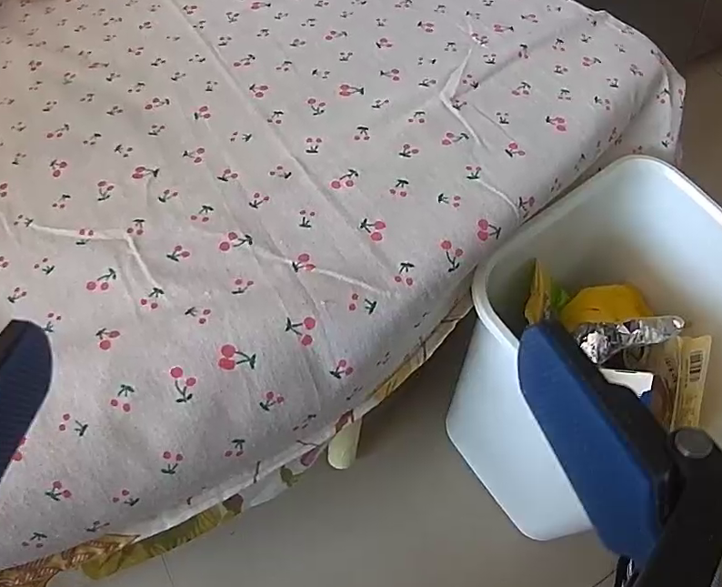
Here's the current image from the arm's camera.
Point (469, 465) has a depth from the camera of 54 centimetres.
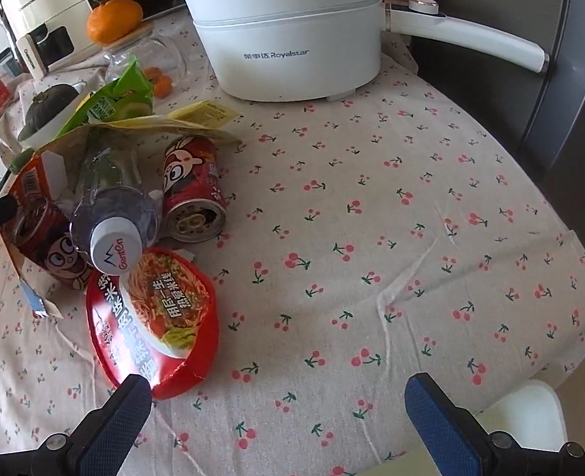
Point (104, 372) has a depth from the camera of 19 centimetres.
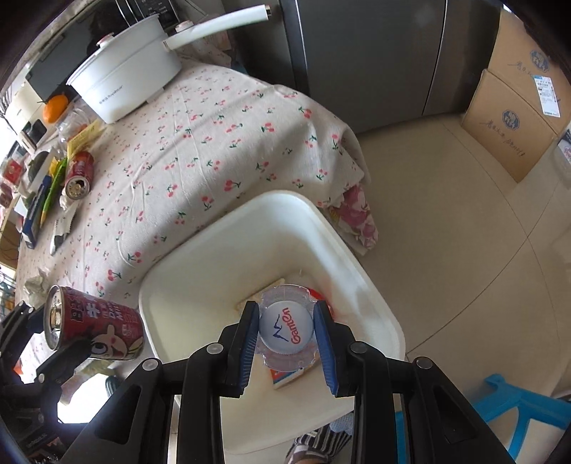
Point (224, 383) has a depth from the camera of 6 centimetres.
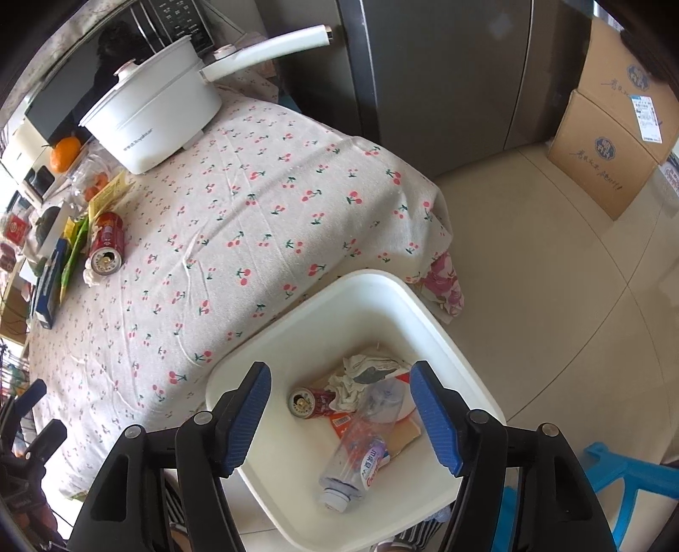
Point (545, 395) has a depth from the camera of 38 centimetres.
